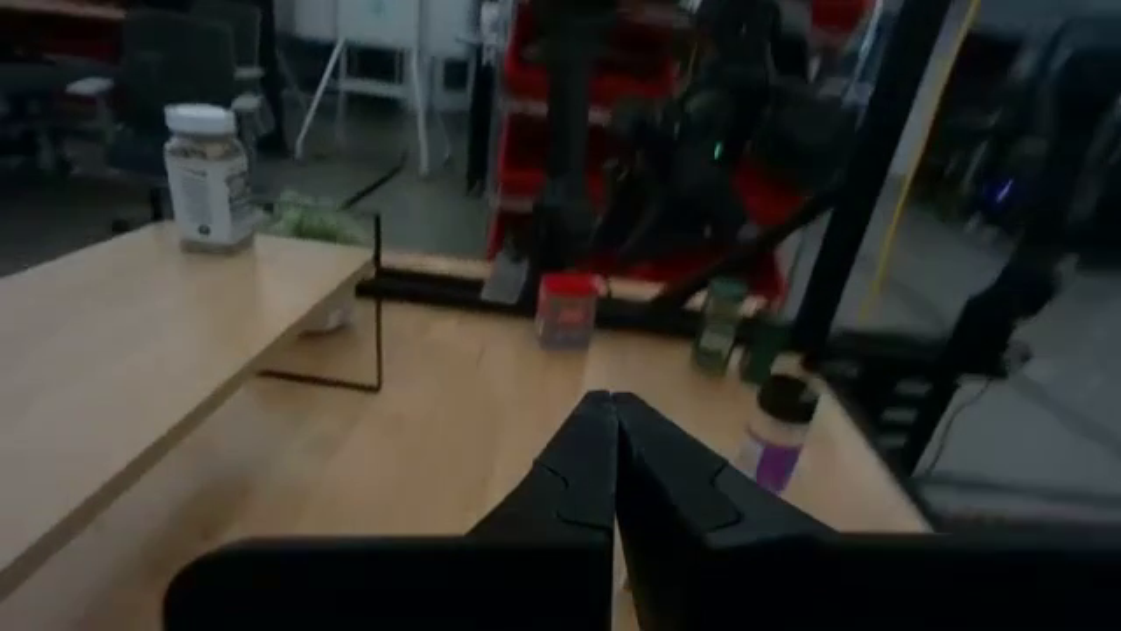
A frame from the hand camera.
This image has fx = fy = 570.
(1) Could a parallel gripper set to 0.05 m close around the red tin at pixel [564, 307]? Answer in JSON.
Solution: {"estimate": false}
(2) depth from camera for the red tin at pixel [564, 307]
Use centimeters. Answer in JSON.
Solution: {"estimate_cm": 66.2}
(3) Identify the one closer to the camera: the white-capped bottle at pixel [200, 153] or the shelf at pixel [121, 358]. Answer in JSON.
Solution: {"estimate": "shelf"}
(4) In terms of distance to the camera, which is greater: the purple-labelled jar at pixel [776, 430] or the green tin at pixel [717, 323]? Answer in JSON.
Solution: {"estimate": "green tin"}
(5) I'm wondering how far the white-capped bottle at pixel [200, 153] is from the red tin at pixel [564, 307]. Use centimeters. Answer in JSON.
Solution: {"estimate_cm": 38.1}
